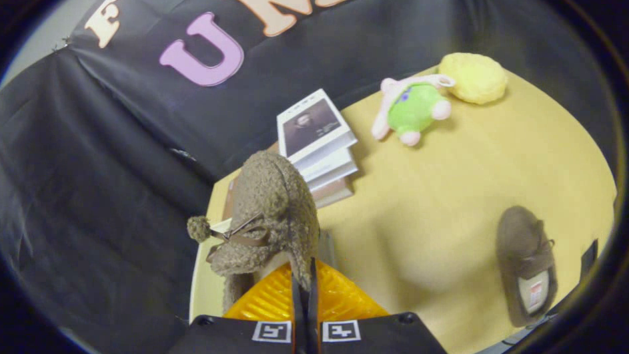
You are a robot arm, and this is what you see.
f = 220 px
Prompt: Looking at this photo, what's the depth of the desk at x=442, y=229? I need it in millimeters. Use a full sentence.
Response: Along the camera's viewing axis, the desk at x=442, y=229 is 311 millimeters out.

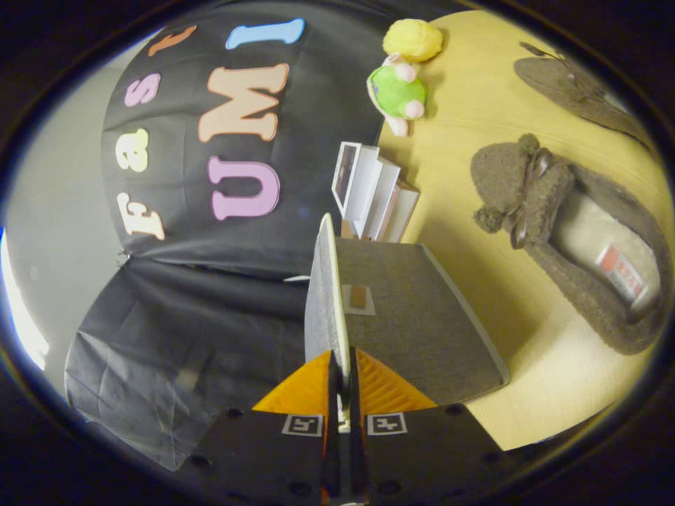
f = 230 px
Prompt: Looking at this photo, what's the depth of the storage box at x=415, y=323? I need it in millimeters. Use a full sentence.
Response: Along the camera's viewing axis, the storage box at x=415, y=323 is 208 millimeters out.

